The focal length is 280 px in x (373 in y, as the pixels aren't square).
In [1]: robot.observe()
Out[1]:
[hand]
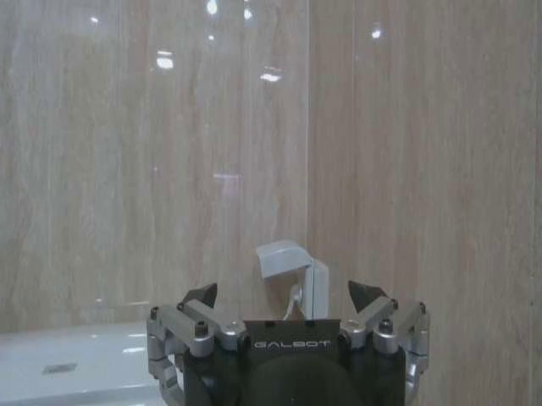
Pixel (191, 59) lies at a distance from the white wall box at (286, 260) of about 0.39m.
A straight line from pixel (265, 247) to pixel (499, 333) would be 0.43m long.
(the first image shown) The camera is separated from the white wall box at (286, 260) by 0.55m.
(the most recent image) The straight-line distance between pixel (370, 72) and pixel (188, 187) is 0.39m.
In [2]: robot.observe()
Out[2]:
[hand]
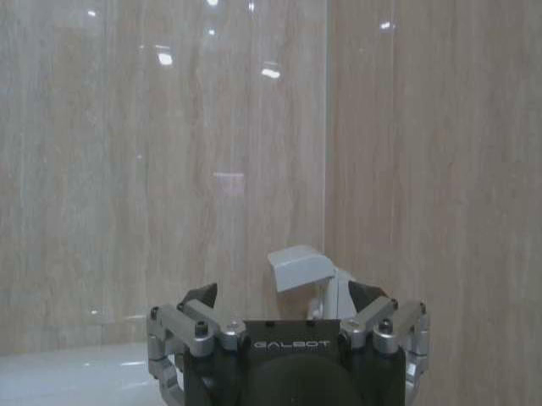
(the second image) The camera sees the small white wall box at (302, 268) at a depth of 0.46m.
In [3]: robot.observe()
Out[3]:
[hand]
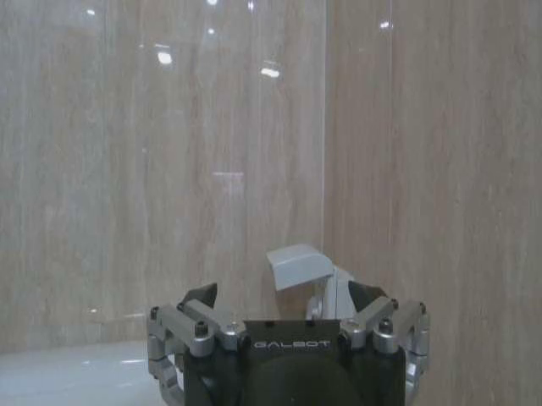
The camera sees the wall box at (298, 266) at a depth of 0.47m.
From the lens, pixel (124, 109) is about 0.48m away.
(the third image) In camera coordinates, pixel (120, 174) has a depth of 0.47m.
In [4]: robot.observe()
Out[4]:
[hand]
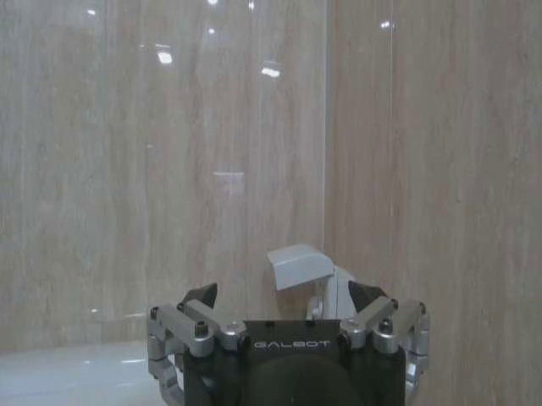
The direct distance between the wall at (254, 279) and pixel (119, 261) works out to 0.23m.
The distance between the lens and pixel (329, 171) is 0.55m.
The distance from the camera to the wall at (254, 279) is 0.51m.
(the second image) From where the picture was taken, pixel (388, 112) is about 0.36m away.
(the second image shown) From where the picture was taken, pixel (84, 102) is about 0.47m away.
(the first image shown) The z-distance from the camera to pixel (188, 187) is 0.59m.
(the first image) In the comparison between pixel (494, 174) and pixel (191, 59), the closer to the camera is pixel (494, 174).
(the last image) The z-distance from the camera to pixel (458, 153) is 0.26m.
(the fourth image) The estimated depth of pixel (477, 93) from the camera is 0.24m.
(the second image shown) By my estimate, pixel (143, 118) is 0.49m from the camera.
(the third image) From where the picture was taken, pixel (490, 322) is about 0.22m away.
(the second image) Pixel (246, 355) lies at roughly 0.11m from the camera.
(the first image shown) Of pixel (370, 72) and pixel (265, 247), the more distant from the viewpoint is pixel (265, 247).
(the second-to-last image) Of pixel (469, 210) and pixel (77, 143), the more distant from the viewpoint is pixel (77, 143).
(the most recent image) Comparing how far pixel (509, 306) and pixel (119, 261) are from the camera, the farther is pixel (119, 261).
